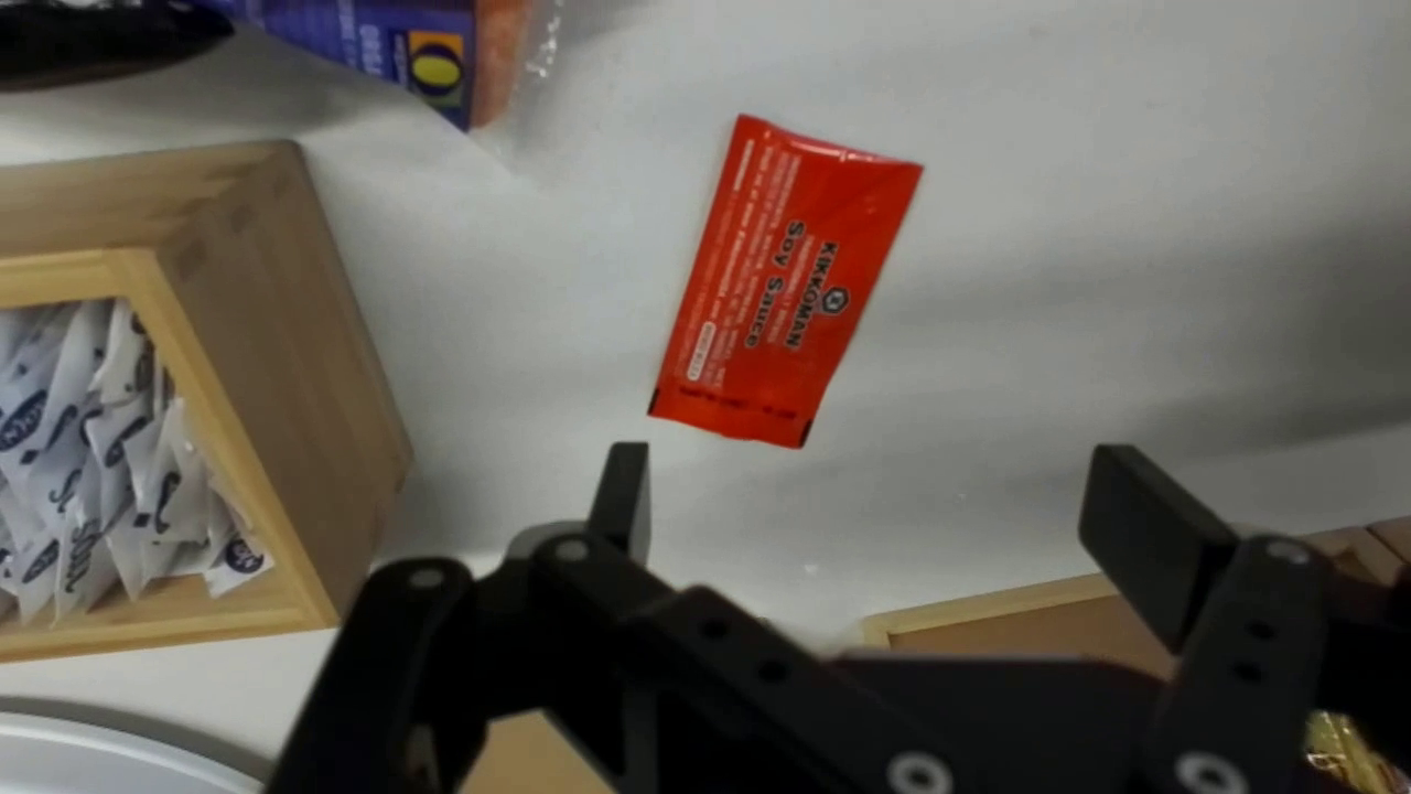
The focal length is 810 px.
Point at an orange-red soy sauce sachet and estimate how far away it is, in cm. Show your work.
Pixel: (785, 287)
Endpoints: (693, 262), (862, 313)
Apparent span = sqrt((862 - 693)^2 + (313 - 262)^2) = 177 px
Actual span ≈ 4.5 cm
Depth = focal length * actual span / apparent span = 810 * 4.5 / 177 = 20.6 cm
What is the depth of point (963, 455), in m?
0.238
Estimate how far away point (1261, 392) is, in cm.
23.0
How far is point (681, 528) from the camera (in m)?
0.247
